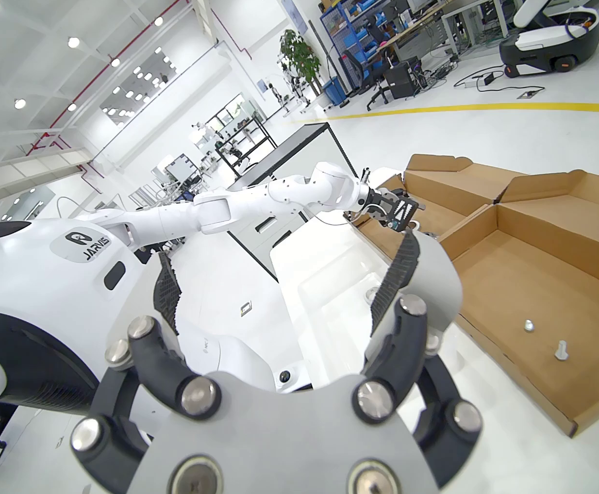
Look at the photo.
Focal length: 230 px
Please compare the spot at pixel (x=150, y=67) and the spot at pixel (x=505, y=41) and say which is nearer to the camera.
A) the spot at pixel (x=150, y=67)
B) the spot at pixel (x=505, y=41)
B
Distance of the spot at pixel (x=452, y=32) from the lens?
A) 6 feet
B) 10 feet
B
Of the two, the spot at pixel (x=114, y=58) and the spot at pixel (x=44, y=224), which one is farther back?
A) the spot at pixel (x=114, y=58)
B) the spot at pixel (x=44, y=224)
A
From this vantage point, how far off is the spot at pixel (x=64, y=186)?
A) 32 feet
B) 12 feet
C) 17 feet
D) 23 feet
C
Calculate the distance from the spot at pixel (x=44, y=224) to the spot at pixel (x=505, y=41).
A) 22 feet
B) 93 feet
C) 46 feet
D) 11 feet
D
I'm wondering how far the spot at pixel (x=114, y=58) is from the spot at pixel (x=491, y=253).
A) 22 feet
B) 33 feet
A
